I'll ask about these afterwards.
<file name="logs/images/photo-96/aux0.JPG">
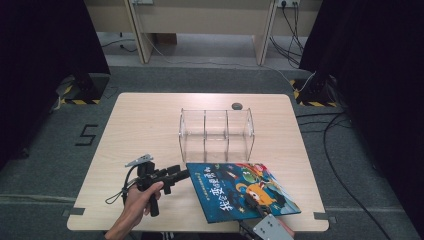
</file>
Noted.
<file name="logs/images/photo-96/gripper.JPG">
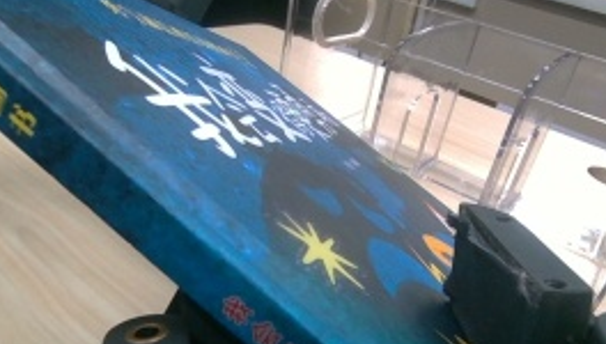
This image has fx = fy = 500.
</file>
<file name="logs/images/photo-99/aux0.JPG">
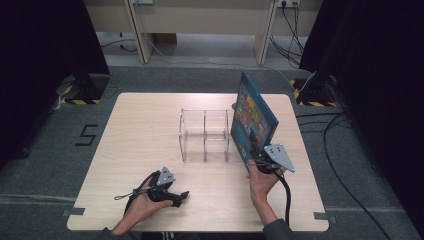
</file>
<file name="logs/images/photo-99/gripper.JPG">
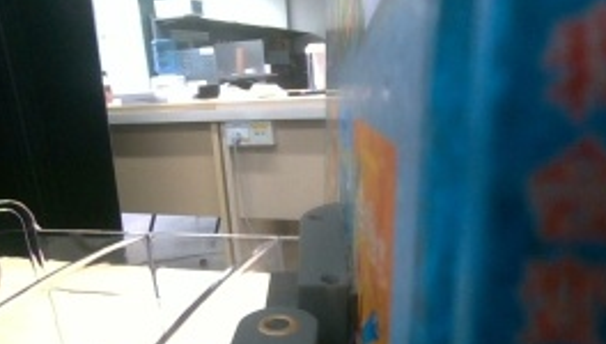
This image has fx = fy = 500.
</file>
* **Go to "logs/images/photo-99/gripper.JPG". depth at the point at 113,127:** 175 cm.
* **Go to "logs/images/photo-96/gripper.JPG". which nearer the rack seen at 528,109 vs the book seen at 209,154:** The book.
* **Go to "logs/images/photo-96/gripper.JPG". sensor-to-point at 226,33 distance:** 70 cm.
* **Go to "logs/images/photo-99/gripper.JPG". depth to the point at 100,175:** 144 cm.
